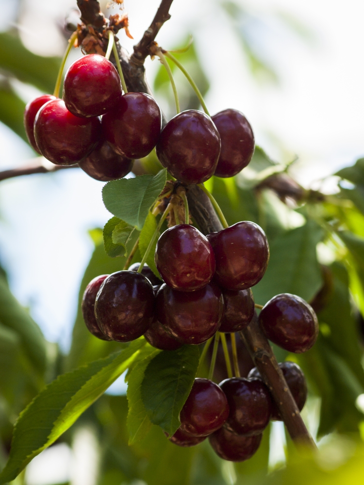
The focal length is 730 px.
1. depth check: the green stem at (63, 63) vs the dark red cherry at (189, 147), which is farther
The more distant is the green stem.
